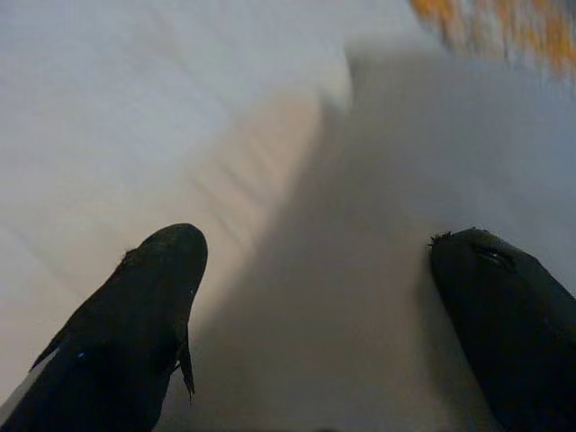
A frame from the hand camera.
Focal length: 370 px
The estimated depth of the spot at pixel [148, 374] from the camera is 7 cm.
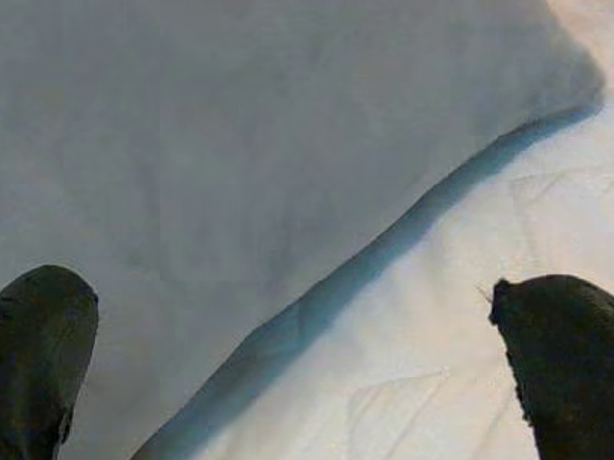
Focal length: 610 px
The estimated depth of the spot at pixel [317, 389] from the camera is 24 cm.
